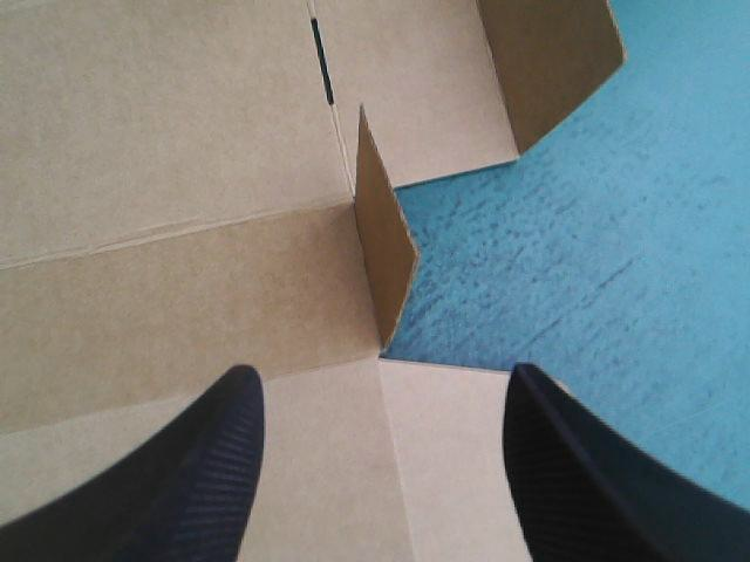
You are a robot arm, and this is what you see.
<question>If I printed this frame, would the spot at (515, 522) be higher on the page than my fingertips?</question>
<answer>No.</answer>
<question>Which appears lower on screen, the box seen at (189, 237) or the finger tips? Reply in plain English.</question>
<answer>The finger tips are lower in the photo.</answer>
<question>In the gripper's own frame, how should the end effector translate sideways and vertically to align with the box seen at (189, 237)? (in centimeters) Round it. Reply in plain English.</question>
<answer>Move the gripper 11 centimeters to the left and 4 centimeters down.</answer>
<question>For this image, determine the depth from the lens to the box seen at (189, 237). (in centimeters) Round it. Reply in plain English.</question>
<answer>I'd say 35 centimeters.</answer>
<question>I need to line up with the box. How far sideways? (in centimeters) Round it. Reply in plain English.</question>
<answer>Roughly 11 centimeters to the left for the box.</answer>
